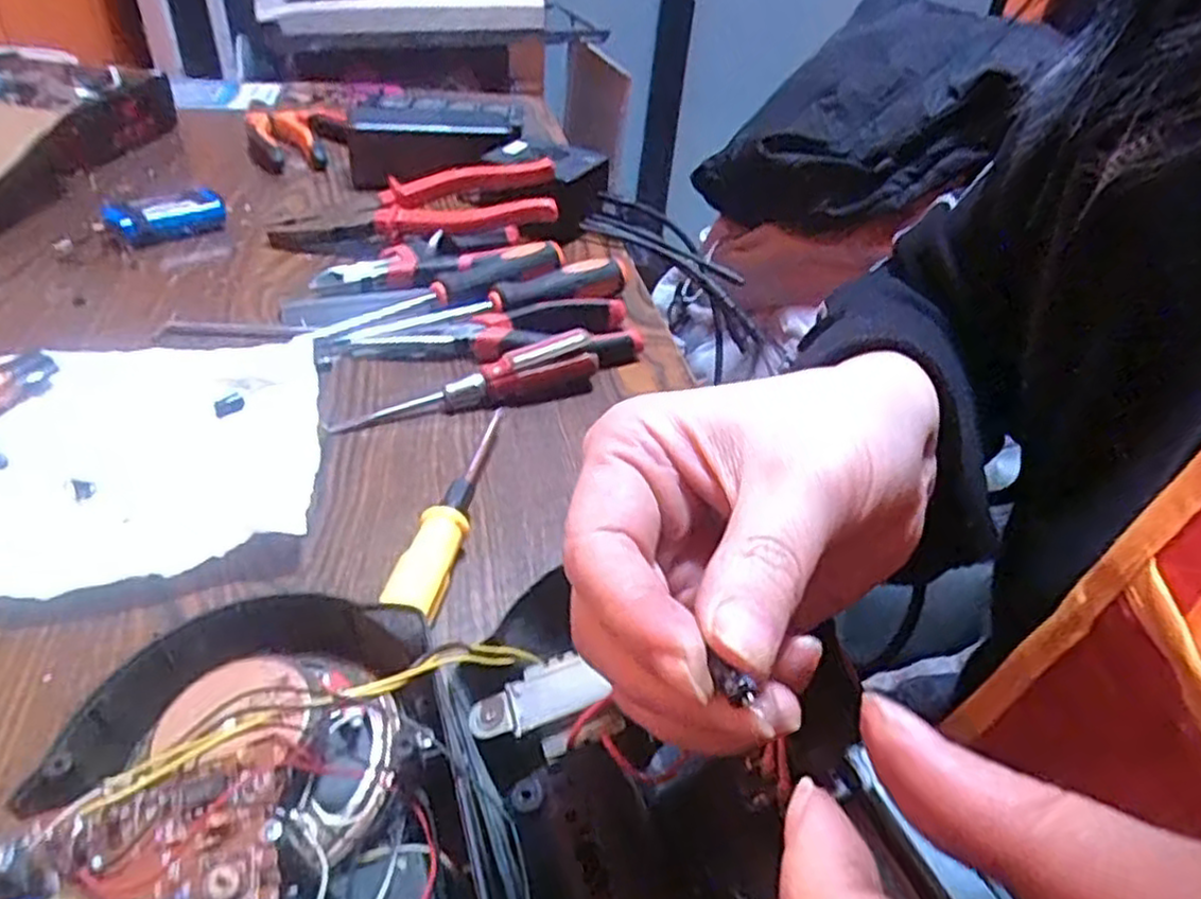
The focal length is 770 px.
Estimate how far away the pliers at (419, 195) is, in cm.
53.0
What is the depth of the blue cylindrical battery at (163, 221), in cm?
51.9
